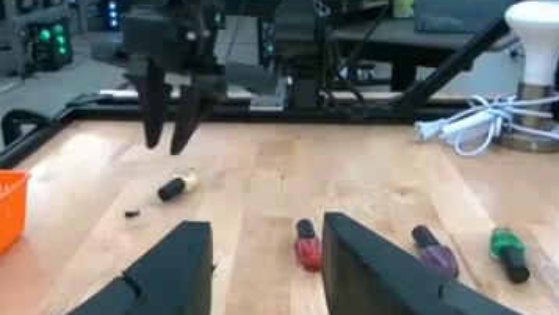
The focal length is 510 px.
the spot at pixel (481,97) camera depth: 737 mm
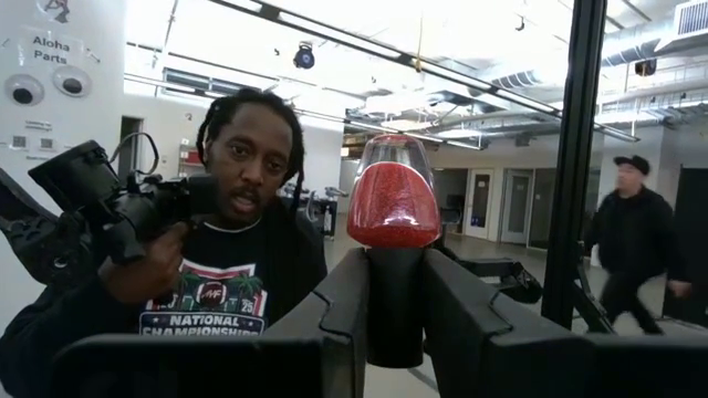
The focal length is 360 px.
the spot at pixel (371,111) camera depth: 5315 mm
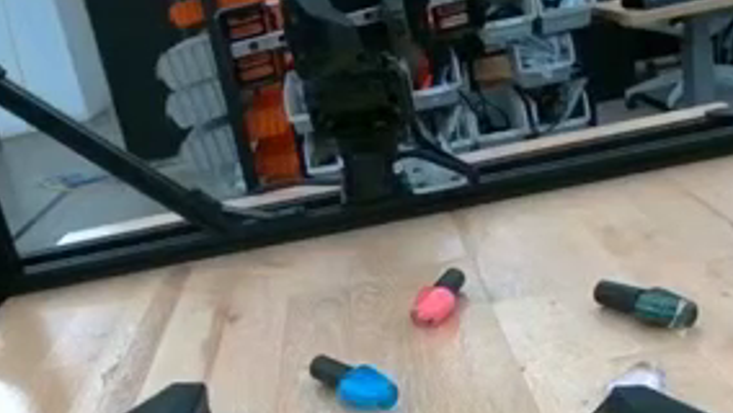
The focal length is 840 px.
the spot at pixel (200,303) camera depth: 654 mm
